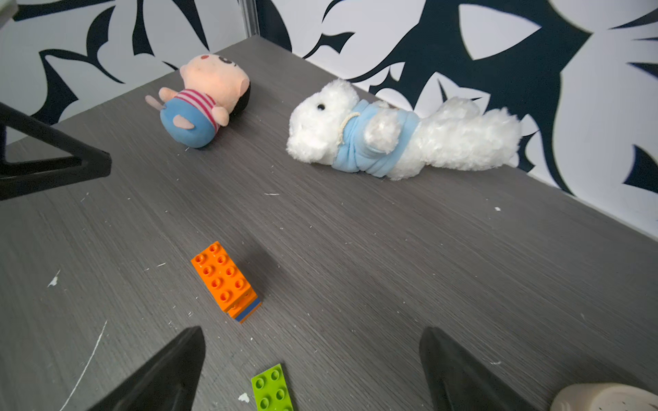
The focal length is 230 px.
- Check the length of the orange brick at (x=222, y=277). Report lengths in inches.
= 2.6
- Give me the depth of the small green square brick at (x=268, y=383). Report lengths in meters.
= 0.231
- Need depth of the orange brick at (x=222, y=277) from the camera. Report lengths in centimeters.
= 22.8
